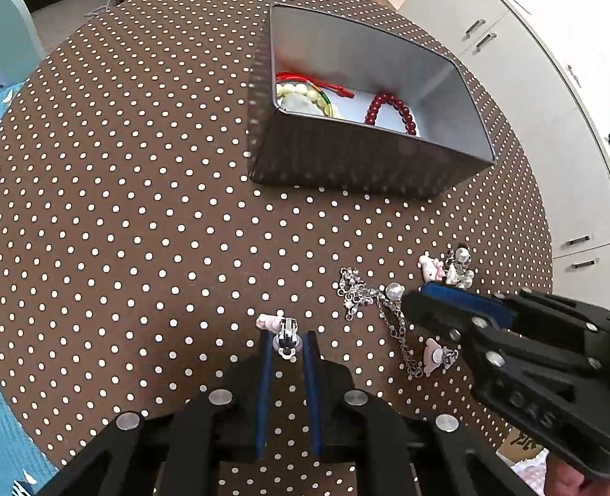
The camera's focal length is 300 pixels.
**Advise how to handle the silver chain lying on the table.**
Lift gently, avoiding snags and tangles.

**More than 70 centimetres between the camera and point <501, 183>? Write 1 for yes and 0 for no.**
0

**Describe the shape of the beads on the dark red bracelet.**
The beads are round.

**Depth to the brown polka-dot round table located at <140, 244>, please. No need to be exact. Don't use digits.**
seventeen centimetres

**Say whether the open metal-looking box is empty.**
No, there are beaded bracelets inside it.

